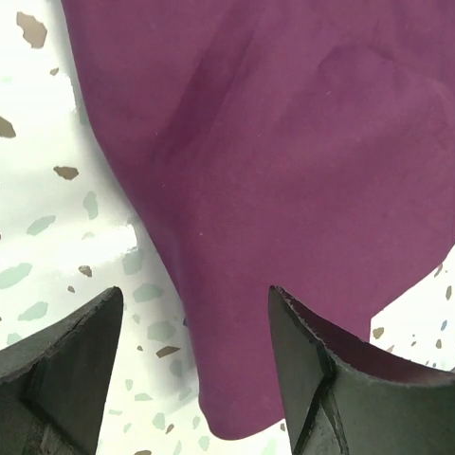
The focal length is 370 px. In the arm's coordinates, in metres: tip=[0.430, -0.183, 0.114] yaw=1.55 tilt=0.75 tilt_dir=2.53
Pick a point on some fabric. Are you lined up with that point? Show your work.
Fabric: at (312, 147)
Spot straight below the gripper: (129, 236)
Gap right in the image ≈ 0.105 m
Gap up in the image ≈ 0.055 m
Image right, in the arm's axes = (cos(yaw), sin(yaw)) = (cos(1.55), sin(1.55)) = (0.021, 1.000)
Image up, in the arm's axes = (-sin(yaw), cos(yaw)) = (-1.000, 0.021)
Move = gap right * image right + gap up * image up = 0.105 * (0.021, 1.000) + 0.055 * (-1.000, 0.021) = (-0.053, 0.106) m
Goal = tip + move = (0.430, -0.183) + (-0.053, 0.106) = (0.377, -0.077) m
Length of the move = sqrt((-0.053)^2 + 0.106^2) = 0.119 m
Lined up (within 0.02 m)? 0.119 >= 0.02, so no
